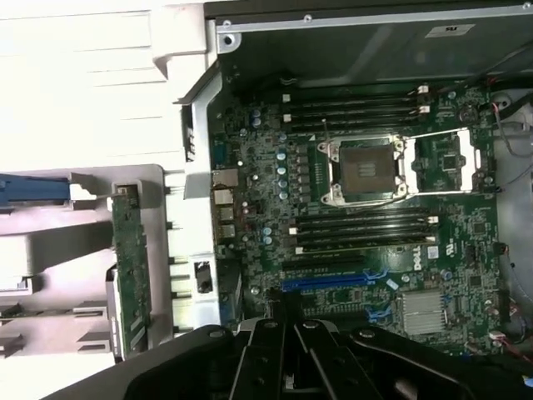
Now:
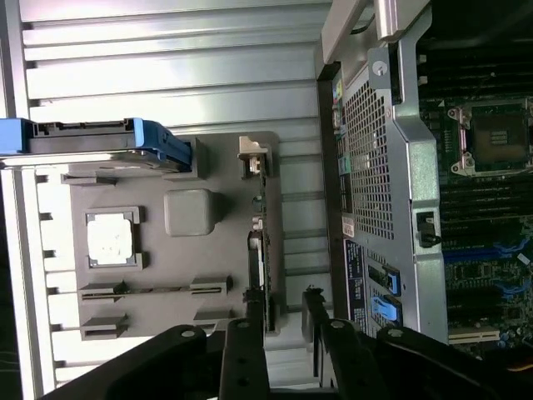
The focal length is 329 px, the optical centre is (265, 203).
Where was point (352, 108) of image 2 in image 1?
hidden
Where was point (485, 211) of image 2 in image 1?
[354, 239]
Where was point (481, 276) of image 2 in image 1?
[352, 300]
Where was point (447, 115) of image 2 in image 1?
[317, 149]
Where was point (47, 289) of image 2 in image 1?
out of view
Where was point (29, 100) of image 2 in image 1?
out of view
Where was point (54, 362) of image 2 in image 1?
out of view
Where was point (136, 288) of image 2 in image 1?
[30, 310]
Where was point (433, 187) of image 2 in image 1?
[209, 238]
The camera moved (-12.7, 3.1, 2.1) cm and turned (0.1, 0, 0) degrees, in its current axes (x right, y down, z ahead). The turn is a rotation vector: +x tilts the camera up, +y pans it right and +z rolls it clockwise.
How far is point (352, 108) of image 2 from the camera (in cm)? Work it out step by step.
In image 1: hidden, so can't triangulate
Depth by eye ≈ 27.0 cm
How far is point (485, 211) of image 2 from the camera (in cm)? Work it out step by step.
In image 1: (354, 239)
Lens distortion: small
Without the rotation = (354, 239) rotated by (-0.1, 0, 0) degrees = (354, 240)
Shift in x = 354 - 485 = -131 px
Pixels from centre = 354 - 265 = 89 px
Depth = (focal length * move right - pixels from centre * move ahead) / shift = (329 * (-12.7) - 89 * 2.1) / (-131) = (-4178.3 - 186.9) / (-131) = -4365.2 / (-131) = 33.3 cm
